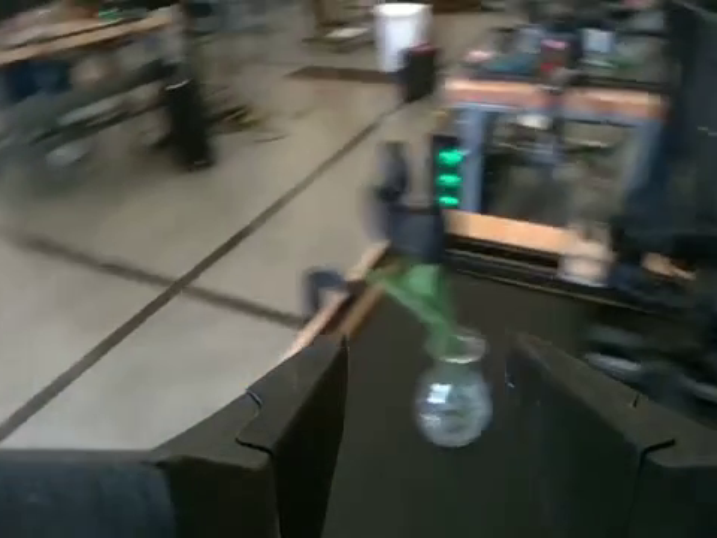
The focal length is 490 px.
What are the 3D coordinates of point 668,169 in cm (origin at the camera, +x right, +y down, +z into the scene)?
(36.3, -11.6, 54.2)

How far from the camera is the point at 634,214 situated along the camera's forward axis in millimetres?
599

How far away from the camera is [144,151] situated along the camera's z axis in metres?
3.699

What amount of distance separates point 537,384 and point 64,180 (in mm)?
3913

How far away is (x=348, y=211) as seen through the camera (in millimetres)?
2722

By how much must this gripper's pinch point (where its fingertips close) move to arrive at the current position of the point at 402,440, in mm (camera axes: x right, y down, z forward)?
(32, 169, 423)

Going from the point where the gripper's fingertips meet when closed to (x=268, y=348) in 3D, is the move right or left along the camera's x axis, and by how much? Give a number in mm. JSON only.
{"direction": "left", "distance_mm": 365}

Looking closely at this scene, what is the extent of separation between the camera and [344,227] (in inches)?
102.08

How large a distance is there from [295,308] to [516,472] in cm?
165.9

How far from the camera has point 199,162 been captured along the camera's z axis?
3.415 meters

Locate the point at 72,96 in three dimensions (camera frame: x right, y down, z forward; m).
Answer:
(-1.781, -1.078, 3.122)

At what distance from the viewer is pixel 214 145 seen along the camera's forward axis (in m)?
3.464

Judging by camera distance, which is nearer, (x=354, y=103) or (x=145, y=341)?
(x=145, y=341)

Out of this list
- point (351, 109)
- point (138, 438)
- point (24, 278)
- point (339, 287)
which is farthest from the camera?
point (351, 109)

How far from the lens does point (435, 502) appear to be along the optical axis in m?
0.470

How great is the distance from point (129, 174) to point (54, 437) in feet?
7.126

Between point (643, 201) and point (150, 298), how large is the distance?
211.7cm

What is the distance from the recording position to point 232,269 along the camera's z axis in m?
2.364

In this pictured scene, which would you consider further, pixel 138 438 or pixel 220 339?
pixel 220 339

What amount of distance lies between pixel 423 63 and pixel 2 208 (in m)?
3.120

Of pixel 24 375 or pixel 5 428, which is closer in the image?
pixel 5 428

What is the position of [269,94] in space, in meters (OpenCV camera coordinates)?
(-0.807, -1.594, 4.496)

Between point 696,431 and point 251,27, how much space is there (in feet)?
19.698

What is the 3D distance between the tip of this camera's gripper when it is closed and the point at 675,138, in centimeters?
55.5

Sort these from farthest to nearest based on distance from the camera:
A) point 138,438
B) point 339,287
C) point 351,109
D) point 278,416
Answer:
point 351,109, point 138,438, point 339,287, point 278,416

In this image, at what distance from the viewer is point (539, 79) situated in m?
1.524

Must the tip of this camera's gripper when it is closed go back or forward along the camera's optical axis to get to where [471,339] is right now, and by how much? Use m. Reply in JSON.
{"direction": "forward", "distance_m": 0.358}
